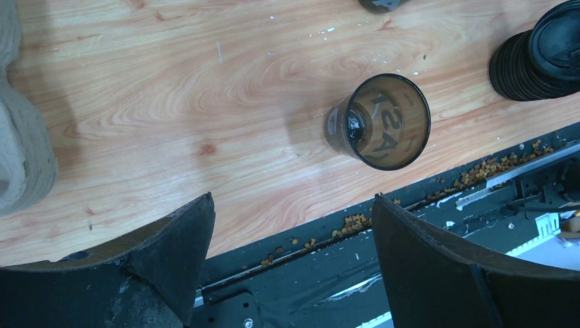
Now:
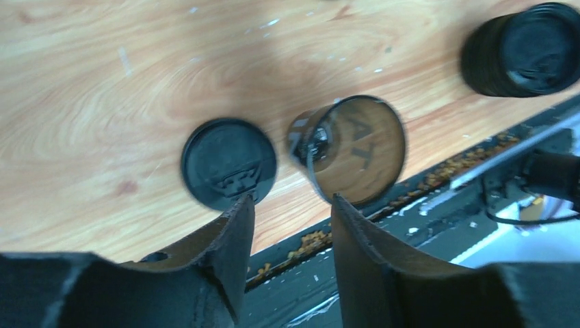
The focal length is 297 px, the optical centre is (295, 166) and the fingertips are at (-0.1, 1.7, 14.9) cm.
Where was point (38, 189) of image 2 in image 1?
[146, 142]
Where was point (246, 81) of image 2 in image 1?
[307, 73]
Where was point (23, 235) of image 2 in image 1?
[131, 178]
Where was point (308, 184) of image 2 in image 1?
[353, 165]
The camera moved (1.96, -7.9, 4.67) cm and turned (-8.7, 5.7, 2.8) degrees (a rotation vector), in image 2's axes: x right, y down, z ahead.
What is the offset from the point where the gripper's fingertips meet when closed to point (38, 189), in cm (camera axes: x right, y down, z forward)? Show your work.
In image 1: (146, 142)
Lens distortion: small
With the camera's turn undone = (146, 142) rotated by (8.7, -5.7, -2.8) degrees = (101, 102)
Shift in y = 102 - 189 = -87 px
Pixels from centre = 102 - 166 = -64 px
Depth = (focal length * move down - pixels from centre * move ahead) / shift = (297 * (-7.9) - (-64) * 4.67) / (-87) = (-2346.3 - (-298.88)) / (-87) = -2047.42 / (-87) = 23.5 cm
Right of the camera ~ -20.6 cm
Down from the camera ~ 1.8 cm
Offset = (right, down, depth) - fingertips = (-20.6, 1.8, 23.5) - (-0.1, 1.7, 14.9) = (-20.5, 0.1, 8.6) cm
Between the fingers? no
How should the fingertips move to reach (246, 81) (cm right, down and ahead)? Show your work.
In image 1: (307, 73)
Lens distortion: small
With the camera's turn undone = (307, 73) rotated by (8.7, -5.7, -2.8) degrees = (271, 21)
Shift in y = 21 - 81 = -60 px
Pixels from centre = 21 - 166 = -145 px
Depth = (focal length * move down - pixels from centre * move ahead) / shift = (297 * (-7.9) - (-145) * 4.67) / (-60) = (-2346.3 - (-677.15)) / (-60) = -1669.15 / (-60) = 27.8 cm
Right of the camera = (x - centre x) * depth / focal length = (246 - 295) * 27.8 / 297 = -4.6 cm
Down from the camera = (y - centre y) * depth / focal length = (81 - 166) * 27.8 / 297 = -8.0 cm
Offset = (right, down, depth) - fingertips = (-4.6, -8.0, 27.8) - (-0.1, 1.7, 14.9) = (-4.5, -9.7, 12.9) cm
Between the fingers? no
